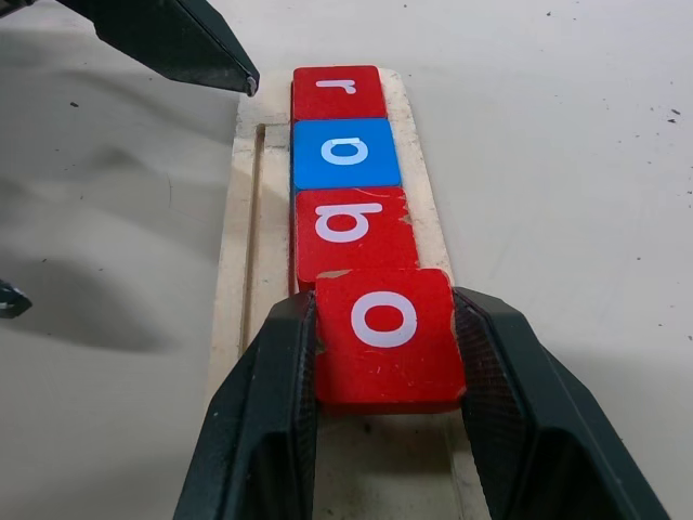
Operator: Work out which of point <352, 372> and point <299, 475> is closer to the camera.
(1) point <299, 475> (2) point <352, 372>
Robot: 1
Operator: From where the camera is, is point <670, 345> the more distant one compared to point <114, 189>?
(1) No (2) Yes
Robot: 1
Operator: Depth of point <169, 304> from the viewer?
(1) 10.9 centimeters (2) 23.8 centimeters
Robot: 1
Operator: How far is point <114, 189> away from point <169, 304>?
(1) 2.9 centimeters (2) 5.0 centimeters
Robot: 2
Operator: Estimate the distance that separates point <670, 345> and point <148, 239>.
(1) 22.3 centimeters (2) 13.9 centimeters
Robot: 2
